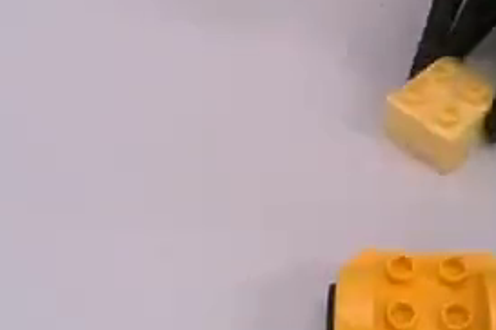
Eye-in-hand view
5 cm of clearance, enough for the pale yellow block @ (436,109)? Yes.
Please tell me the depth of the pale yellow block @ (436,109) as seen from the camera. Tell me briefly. The camera sees the pale yellow block @ (436,109) at a depth of 26.9 cm.
